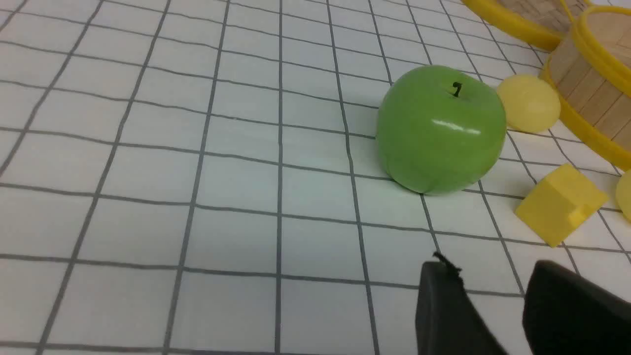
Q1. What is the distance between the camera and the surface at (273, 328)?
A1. Approximately 20.3 centimeters

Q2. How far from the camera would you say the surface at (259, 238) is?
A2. Approximately 23.4 centimeters

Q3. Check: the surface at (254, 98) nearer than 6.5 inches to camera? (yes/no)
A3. No

